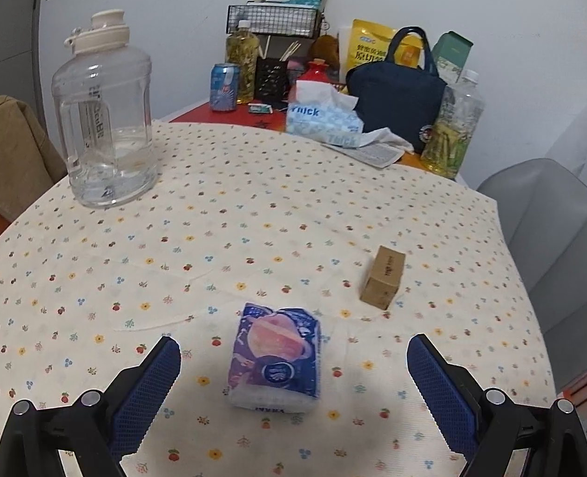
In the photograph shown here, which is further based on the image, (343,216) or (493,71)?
(493,71)

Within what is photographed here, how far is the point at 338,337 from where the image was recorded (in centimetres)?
20.8

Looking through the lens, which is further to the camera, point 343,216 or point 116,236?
point 343,216

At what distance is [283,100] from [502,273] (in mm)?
683

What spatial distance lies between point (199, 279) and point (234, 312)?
4.5 cm

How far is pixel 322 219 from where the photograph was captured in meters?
0.33

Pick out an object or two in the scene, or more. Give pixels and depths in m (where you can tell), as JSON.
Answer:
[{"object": "small brown cardboard box", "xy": [383, 277], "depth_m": 0.224}, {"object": "table", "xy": [37, 333]}, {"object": "tall clear plastic water jug", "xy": [106, 114]}, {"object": "soft rectangular tissue packet", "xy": [276, 359], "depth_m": 0.166}]

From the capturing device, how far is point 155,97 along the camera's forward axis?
937 millimetres

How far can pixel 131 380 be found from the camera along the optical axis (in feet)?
0.24

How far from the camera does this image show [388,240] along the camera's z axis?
1.032 ft

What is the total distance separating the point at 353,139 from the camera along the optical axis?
0.50 meters

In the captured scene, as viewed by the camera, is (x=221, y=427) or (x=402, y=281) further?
(x=402, y=281)

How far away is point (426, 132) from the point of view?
54.9cm

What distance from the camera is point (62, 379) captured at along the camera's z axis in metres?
0.14

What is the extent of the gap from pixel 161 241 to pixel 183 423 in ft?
0.57

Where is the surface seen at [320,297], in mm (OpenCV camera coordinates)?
(22, 50, 237)

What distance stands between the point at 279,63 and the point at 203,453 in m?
0.82

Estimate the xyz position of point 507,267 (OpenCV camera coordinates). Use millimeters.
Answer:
(303, 36, 322)
